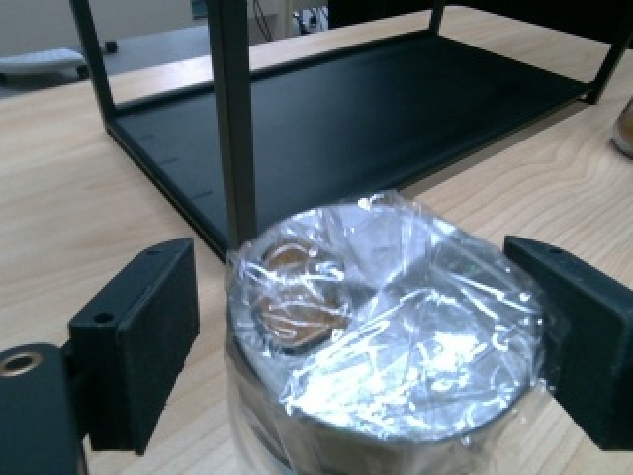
Q: What's the depth to the surface at <503, 402>? Reply in plain English.
A: Relative to the camera, the surface at <503, 402> sits at a depth of 5.6 centimetres.
Q: how far away is the surface at <372, 22> from the camera in this shot
Reply in plain English.
A: The distance from the camera to the surface at <372, 22> comes out to 67.1 centimetres.
Q: Guess how far the surface at <46, 139> is from the lens. Reply in plain English.
A: Looking through the camera, the surface at <46, 139> is about 35.1 centimetres away.
Q: How far away does the surface at <210, 220> sit from the point where this was shot? Reply in plain English.
A: The camera sees the surface at <210, 220> at a depth of 26.5 centimetres.
